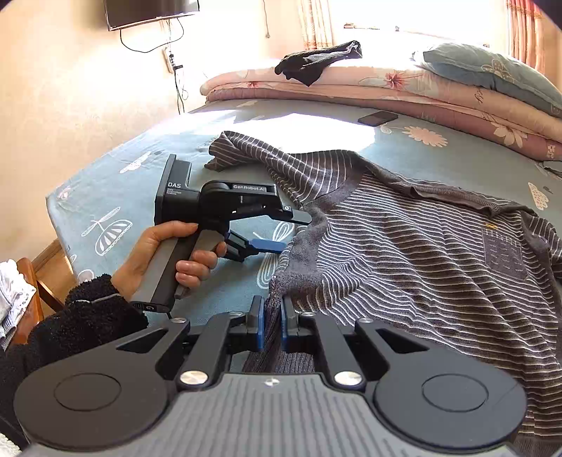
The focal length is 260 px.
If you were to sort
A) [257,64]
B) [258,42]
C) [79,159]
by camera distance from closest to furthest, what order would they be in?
[257,64] < [79,159] < [258,42]

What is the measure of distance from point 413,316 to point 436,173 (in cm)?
39.5

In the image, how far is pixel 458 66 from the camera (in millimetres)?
535

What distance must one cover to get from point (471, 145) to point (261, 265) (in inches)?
30.48

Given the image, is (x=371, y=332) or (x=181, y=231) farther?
(x=181, y=231)

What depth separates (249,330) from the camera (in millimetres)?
97

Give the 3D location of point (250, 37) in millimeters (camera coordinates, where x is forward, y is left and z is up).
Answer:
(1833, 196, 1851)

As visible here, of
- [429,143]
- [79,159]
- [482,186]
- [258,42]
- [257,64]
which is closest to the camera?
[482,186]

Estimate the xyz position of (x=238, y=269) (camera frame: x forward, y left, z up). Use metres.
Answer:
(0.375, 0.049, -0.039)

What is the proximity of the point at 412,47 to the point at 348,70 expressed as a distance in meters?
1.597

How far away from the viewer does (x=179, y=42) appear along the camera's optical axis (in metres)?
1.384

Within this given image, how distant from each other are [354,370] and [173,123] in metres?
1.210

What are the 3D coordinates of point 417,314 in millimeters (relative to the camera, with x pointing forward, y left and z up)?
(275, -176, -88)

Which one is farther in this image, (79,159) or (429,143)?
(79,159)

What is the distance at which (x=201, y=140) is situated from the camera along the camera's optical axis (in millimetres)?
786

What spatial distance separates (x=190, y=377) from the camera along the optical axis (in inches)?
2.27

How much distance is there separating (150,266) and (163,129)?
0.964 meters

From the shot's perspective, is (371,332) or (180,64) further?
(180,64)

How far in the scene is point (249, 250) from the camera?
363 mm

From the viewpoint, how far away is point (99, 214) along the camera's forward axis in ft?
1.863

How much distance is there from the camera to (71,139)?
1140 millimetres

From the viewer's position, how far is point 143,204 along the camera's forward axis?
1.830ft

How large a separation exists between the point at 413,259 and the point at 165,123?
117.2cm
